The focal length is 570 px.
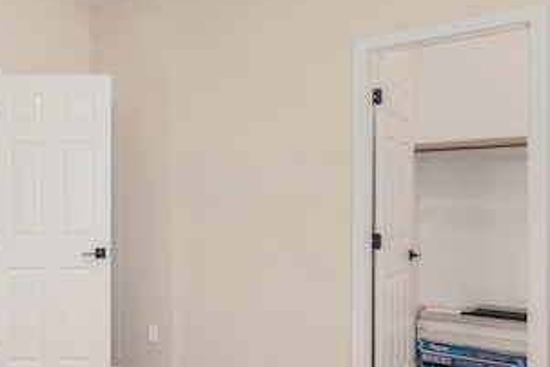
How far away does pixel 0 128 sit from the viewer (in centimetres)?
350

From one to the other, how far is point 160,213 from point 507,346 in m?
2.59

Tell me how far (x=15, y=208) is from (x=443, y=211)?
3429mm

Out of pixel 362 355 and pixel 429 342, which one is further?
pixel 429 342

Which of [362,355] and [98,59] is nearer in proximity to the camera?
[362,355]

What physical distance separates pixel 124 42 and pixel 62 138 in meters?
0.97

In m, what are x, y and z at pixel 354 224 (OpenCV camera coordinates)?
(0.42, 0.23, 3.29)

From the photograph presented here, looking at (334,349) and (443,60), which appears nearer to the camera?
(334,349)

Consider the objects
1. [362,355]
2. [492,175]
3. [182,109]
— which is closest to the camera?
[362,355]

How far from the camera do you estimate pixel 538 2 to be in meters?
2.95

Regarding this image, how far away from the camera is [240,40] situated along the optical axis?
12.1 ft

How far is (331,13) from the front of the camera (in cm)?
343

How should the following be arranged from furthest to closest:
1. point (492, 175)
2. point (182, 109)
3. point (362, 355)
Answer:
point (492, 175) > point (182, 109) > point (362, 355)

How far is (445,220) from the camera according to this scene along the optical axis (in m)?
5.03

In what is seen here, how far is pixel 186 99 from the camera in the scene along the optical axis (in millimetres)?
3884

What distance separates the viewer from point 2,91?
352 centimetres

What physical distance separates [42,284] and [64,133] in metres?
1.03

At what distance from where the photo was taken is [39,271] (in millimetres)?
3553

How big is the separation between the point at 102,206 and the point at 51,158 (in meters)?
0.47

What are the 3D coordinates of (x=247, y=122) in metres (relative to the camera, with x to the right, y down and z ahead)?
(-0.19, -0.38, 3.65)

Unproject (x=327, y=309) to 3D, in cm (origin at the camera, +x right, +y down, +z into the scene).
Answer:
(28, 73, 336)

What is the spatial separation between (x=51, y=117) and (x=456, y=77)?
2.92 meters

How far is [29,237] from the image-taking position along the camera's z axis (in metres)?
3.54
